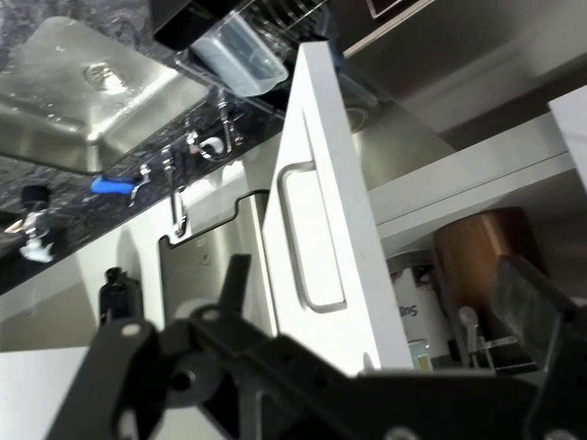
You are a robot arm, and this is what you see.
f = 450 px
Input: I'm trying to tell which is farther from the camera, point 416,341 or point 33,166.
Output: point 33,166
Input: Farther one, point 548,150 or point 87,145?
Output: point 87,145
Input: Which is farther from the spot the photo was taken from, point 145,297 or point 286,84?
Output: point 145,297
